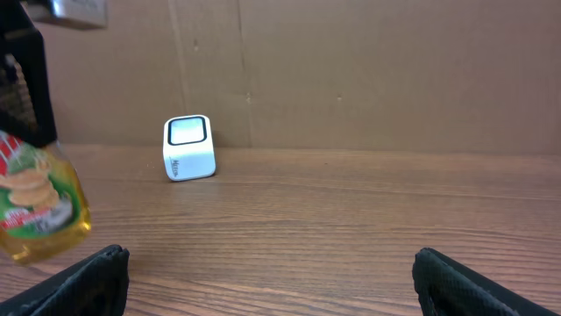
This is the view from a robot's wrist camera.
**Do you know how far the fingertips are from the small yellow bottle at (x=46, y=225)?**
about 8.8 inches

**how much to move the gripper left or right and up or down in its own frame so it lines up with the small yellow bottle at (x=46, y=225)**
left 7.3 inches / down 2.8 inches

